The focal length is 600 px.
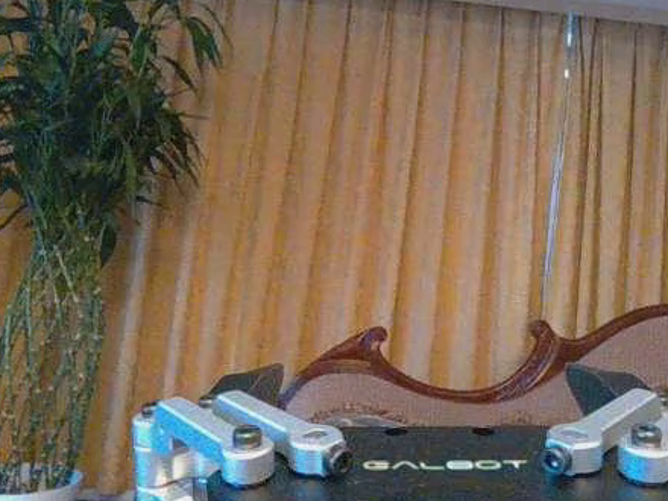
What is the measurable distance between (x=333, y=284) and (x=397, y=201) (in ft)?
1.469

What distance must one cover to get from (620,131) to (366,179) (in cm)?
115.7

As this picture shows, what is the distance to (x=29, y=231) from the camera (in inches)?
105.68

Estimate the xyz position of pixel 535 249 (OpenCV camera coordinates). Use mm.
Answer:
(862, -2, 2486)

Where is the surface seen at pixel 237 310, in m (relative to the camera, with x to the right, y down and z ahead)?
(-0.402, 0.254, 2.591)

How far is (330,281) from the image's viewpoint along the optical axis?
2.557 metres

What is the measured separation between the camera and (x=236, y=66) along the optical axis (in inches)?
104.32

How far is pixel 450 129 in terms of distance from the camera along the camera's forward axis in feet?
8.386

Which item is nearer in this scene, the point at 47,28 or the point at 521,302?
the point at 47,28

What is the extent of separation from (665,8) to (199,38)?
184.8 cm

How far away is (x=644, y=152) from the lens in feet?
8.292

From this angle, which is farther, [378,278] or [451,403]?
[378,278]

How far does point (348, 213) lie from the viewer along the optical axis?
2.567 meters

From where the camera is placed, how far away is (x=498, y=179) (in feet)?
8.310

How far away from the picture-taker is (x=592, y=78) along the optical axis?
256.0 centimetres

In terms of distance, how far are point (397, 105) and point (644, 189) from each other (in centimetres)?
116.0

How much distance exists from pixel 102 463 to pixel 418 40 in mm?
2239

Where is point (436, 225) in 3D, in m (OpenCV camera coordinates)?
(0.442, -0.107, 2.532)

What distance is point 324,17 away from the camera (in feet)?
8.672

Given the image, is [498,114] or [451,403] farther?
[498,114]

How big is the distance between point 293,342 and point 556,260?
3.837ft
